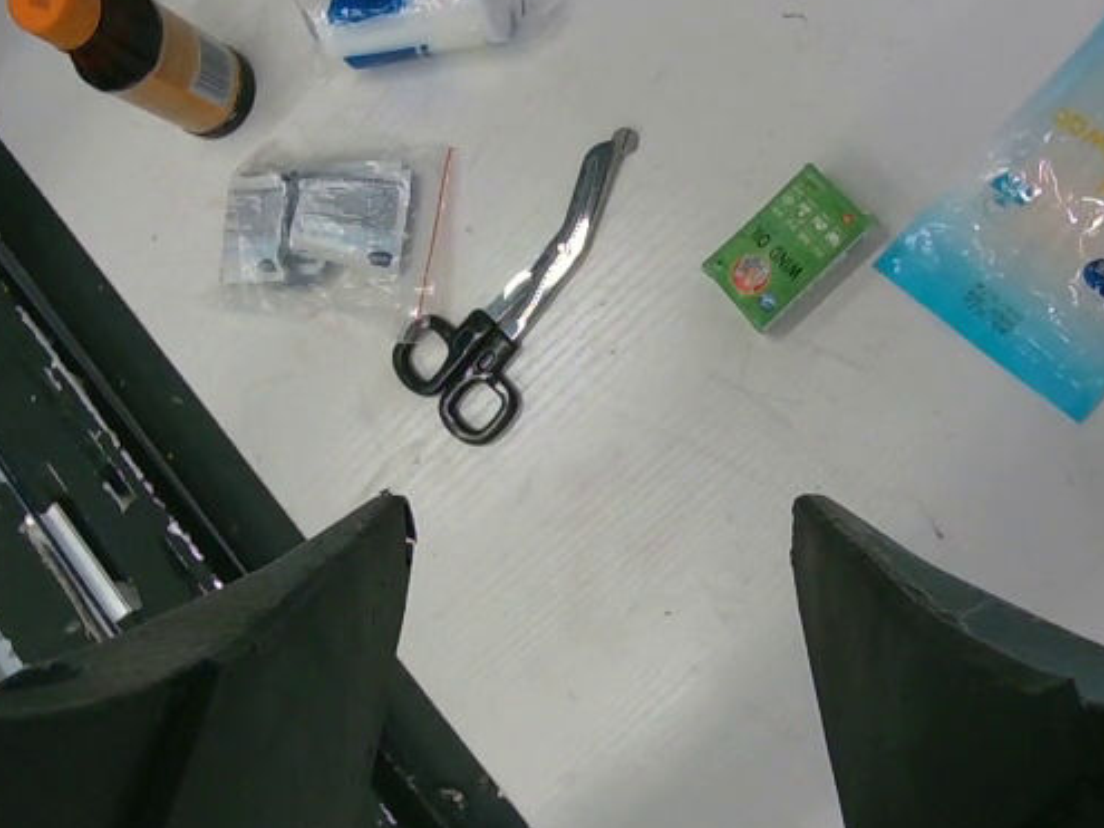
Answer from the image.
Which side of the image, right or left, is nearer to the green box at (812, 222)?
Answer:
right
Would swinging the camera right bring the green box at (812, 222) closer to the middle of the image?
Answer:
yes
